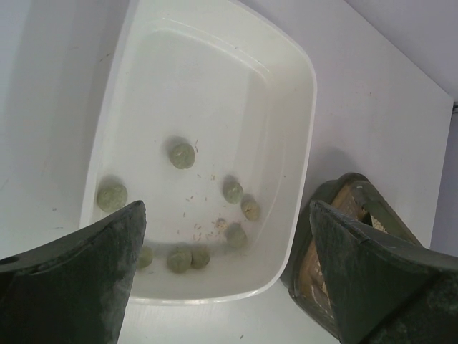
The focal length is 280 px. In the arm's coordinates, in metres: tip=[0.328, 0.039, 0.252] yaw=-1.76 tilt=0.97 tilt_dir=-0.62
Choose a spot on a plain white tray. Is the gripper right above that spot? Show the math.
Plain white tray: pixel (205, 74)
Spot straight below the gripper: (132, 183)
Gap right in the image ≈ 0.103 m
Gap up in the image ≈ 0.151 m
Image right, in the arm's axes = (cos(yaw), sin(yaw)) = (cos(-1.76), sin(-1.76)) = (-0.188, -0.982)
Image up, in the arm's axes = (-sin(yaw), cos(yaw)) = (0.982, -0.188)
Move = gap right × image right + gap up × image up = 0.103 × (-0.188, -0.982) + 0.151 × (0.982, -0.188) = (0.129, -0.130) m
Target = tip + move = (0.328, 0.039) + (0.129, -0.130) = (0.457, -0.091) m
Length of the move = √(0.129² + (-0.130)²) = 0.183 m
Lined up (within 0.02 m)? 0.183 ≥ 0.02, so no
